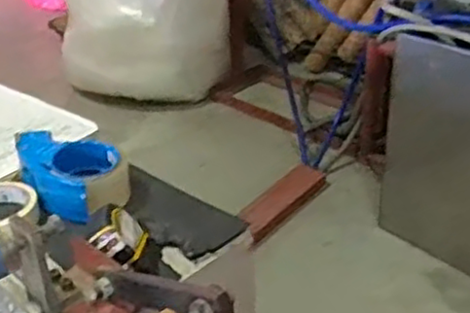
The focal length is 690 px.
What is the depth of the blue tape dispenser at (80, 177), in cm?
83.9
